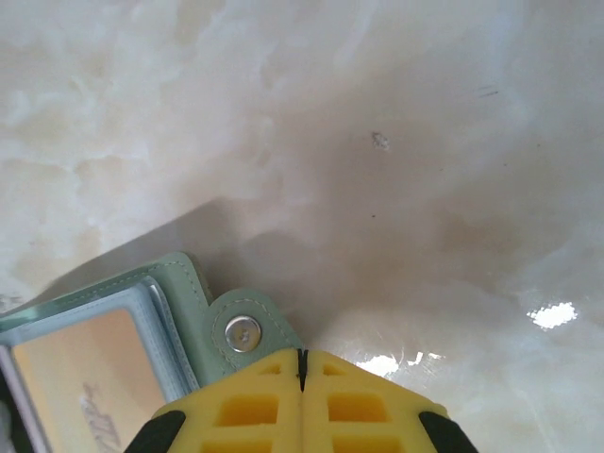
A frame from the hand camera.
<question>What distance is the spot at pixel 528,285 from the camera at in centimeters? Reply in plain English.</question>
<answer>The depth is 9.9 cm.</answer>
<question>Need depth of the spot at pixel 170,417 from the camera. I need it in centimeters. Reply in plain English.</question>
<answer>6.1 cm from the camera.</answer>
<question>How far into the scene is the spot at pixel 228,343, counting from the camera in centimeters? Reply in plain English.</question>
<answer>About 10.2 cm.</answer>
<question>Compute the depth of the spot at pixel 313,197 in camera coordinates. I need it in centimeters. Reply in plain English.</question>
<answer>Approximately 10.8 cm.</answer>
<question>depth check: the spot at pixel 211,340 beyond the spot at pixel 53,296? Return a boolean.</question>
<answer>False</answer>
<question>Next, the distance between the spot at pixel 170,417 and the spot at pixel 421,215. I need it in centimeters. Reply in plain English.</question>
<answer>Best guess: 7.7 cm.</answer>
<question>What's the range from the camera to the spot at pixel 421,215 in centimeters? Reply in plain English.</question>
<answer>About 10.3 cm.</answer>
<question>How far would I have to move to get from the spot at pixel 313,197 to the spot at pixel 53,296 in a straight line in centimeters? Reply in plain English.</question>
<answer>Somewhere around 10.6 cm.</answer>
